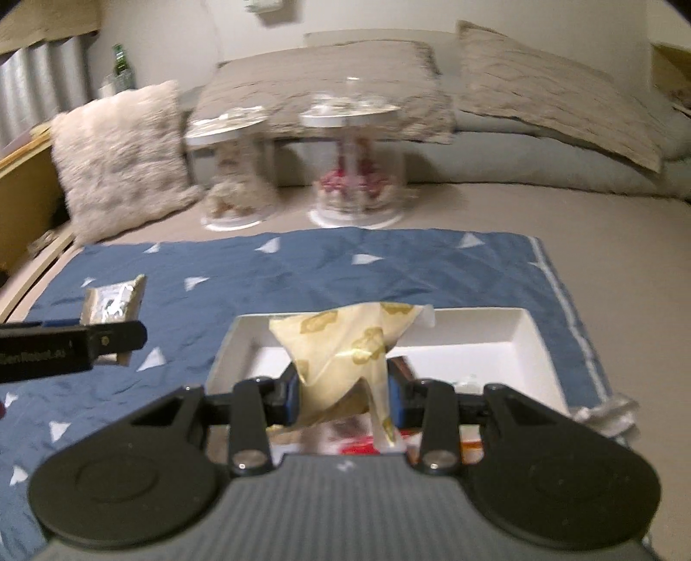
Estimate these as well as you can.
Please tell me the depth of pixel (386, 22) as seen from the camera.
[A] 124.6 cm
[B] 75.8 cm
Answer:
[B] 75.8 cm
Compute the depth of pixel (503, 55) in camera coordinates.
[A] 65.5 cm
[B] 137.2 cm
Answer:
[A] 65.5 cm
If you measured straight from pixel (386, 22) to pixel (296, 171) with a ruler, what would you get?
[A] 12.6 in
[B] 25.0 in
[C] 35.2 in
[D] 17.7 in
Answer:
[B] 25.0 in
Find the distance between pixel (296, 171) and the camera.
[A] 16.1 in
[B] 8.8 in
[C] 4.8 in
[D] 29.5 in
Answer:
[D] 29.5 in
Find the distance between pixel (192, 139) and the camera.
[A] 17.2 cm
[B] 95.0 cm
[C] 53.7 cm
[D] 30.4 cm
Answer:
[C] 53.7 cm
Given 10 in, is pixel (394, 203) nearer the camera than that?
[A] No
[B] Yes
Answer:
[A] No
